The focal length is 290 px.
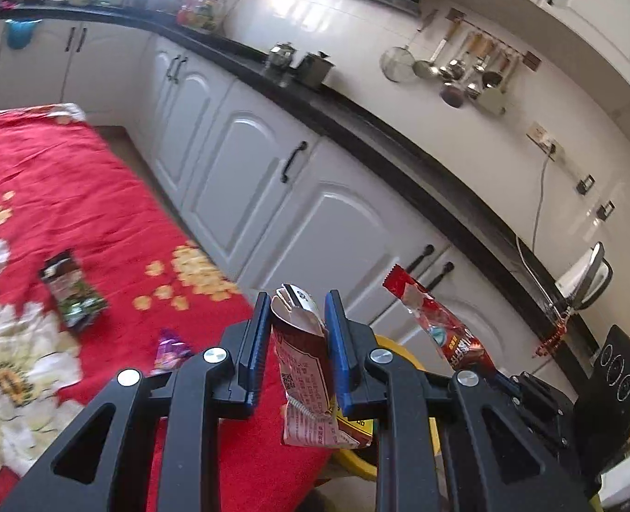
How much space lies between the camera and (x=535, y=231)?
845 mm

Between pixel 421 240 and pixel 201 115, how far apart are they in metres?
0.839

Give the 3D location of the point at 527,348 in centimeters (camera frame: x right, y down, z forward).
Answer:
(48.9, 22.1, 49.5)

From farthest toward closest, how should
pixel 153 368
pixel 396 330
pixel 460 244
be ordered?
pixel 396 330 → pixel 460 244 → pixel 153 368

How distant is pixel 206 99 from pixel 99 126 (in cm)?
89.6

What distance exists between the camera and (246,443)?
0.683ft

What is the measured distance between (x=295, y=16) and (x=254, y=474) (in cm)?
174.5

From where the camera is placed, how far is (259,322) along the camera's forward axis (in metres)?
0.100

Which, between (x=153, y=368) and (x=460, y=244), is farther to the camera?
(x=460, y=244)

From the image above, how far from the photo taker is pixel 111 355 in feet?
0.634

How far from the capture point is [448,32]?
0.805 m

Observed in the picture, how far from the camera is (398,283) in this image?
0.641 ft

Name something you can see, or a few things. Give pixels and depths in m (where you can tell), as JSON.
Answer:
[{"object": "purple wrapper", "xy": [171, 351], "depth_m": 0.208}, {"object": "red floral cloth", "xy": [40, 171]}, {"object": "red wrapper", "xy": [438, 329], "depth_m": 0.178}, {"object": "dark green wrapper", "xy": [70, 287], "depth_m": 0.190}]

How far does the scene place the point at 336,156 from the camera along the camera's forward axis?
64.8cm

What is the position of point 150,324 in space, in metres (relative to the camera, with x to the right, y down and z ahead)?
(-0.158, 0.070, 0.239)

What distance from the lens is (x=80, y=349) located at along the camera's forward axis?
17.5 centimetres

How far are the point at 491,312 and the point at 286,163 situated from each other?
627 millimetres

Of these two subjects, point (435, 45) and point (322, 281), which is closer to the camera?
point (322, 281)
